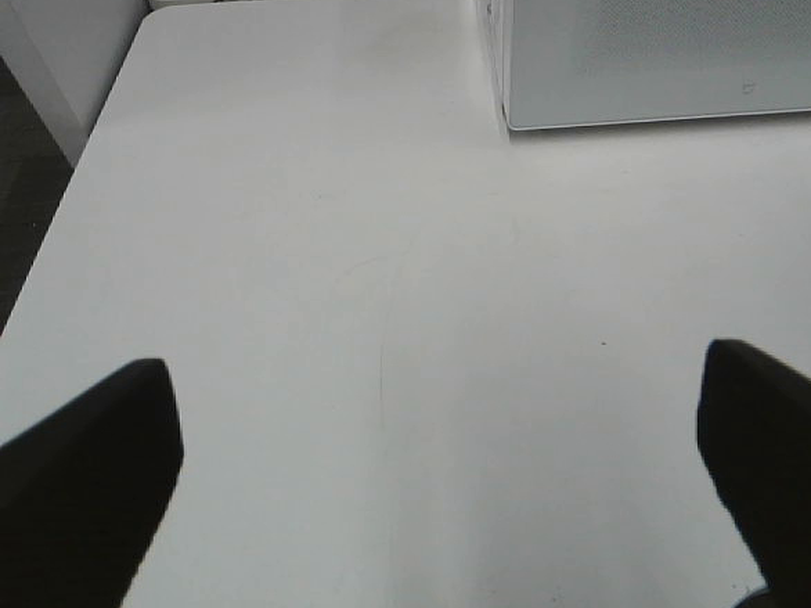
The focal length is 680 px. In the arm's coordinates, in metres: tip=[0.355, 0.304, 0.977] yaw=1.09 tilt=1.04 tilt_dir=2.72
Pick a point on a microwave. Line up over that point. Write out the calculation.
Microwave: pixel (611, 35)
Where the gripper would land: below the picture
Gap right in the picture ≈ 0.101 m
Gap up in the picture ≈ 0.338 m
Picture right, in the arm's axes = (cos(yaw), sin(yaw)) = (cos(1.09), sin(1.09)) = (0.462, 0.887)
Picture up, in the arm's axes = (-sin(yaw), cos(yaw)) = (-0.887, 0.462)
Move = gap right · picture right + gap up · picture up = 0.101 · (0.462, 0.887) + 0.338 · (-0.887, 0.462) = (-0.253, 0.246) m
New position = tip + move = (0.355, 0.304) + (-0.253, 0.246) = (0.102, 0.550) m
Length of the move = √((-0.253)² + 0.246²) = 0.353 m
Lined up already (within 0.02 m)? 0.353 ≥ 0.02, so no
